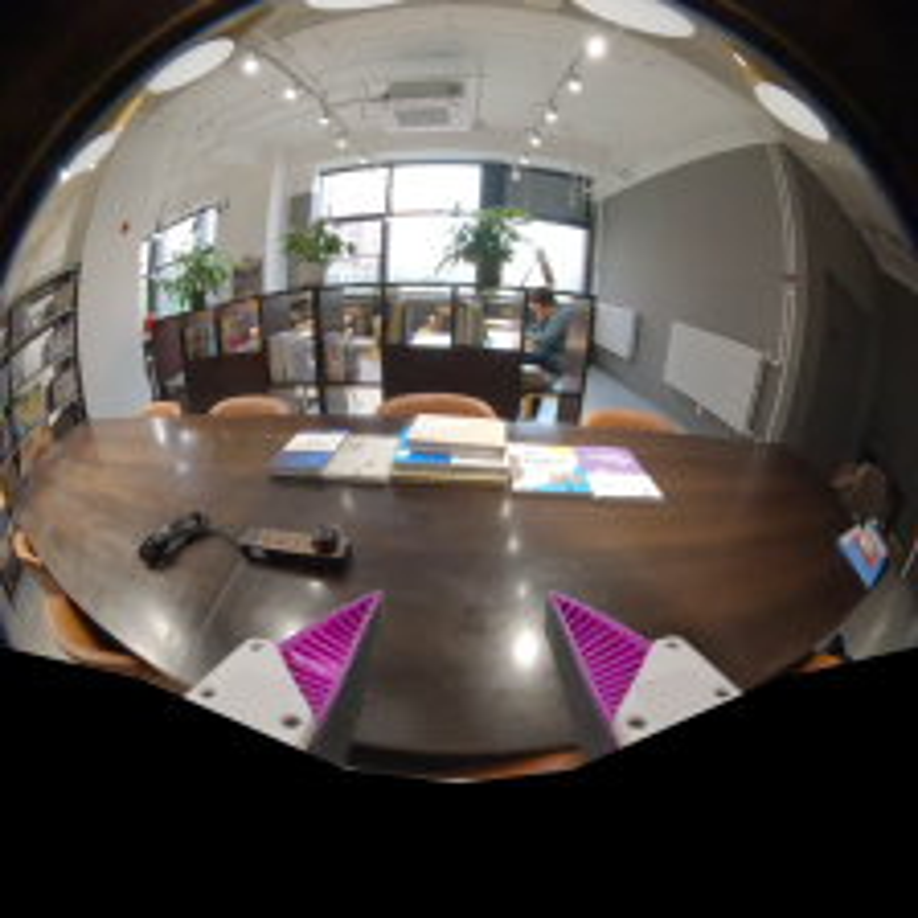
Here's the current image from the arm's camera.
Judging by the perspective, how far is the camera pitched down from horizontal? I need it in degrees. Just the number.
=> 28
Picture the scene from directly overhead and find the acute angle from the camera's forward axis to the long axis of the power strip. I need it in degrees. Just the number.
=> 89
